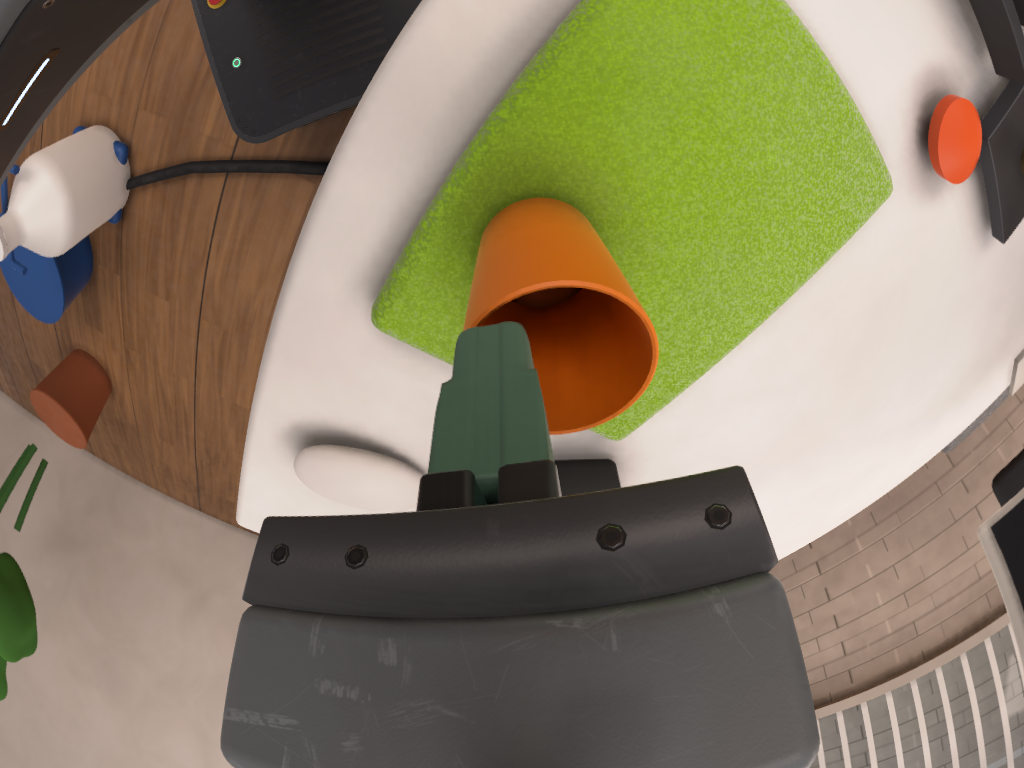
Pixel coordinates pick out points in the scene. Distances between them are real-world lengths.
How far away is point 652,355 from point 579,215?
0.269 ft

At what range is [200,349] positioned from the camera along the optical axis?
47.60 inches

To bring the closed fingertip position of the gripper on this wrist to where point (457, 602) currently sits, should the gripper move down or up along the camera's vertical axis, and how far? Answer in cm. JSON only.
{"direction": "down", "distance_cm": 3.7}

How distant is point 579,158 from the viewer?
17.3 cm

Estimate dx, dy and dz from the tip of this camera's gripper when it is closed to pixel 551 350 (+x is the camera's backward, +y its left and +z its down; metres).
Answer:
(-0.065, -0.022, -0.012)

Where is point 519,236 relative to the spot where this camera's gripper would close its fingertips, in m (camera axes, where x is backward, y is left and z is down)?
(-0.018, -0.006, -0.052)

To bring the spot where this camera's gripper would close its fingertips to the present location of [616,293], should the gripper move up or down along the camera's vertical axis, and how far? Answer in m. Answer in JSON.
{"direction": "up", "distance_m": 0.023}

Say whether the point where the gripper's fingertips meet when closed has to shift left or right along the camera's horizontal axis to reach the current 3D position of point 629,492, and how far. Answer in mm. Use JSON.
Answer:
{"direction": "right", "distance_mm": 23}

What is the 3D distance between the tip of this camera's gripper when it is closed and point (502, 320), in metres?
0.075

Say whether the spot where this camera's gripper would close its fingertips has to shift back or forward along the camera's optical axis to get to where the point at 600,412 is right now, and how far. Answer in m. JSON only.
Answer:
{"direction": "forward", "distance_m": 0.031}

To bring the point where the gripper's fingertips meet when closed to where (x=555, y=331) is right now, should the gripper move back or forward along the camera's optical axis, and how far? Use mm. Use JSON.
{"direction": "forward", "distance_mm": 74}

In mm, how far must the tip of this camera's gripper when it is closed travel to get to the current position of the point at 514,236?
57

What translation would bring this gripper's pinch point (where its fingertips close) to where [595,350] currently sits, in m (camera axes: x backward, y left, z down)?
(-0.051, -0.041, -0.011)

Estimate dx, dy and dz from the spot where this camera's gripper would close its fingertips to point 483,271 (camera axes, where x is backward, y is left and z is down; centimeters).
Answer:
(-1.8, 0.7, -3.8)

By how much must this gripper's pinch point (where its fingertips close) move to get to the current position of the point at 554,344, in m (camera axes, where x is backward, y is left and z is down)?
(-0.067, -0.024, -0.015)

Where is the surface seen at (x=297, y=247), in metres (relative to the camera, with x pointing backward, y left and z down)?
(-0.226, 0.135, -0.086)

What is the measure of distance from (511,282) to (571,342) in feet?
0.257

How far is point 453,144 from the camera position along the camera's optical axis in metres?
0.188

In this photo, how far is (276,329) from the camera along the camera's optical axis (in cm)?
26.5

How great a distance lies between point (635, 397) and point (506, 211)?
0.104 meters
